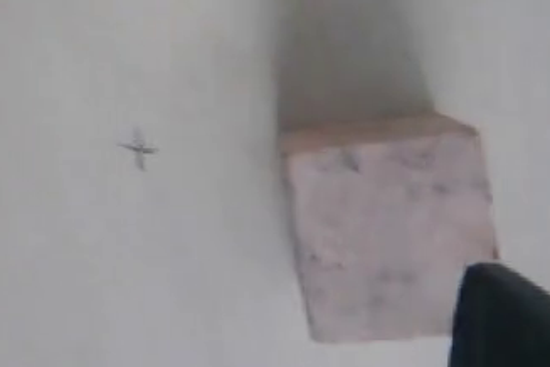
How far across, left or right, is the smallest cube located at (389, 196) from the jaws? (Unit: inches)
Right 1.7 in.
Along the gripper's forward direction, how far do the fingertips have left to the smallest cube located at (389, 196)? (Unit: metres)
0.044 m.
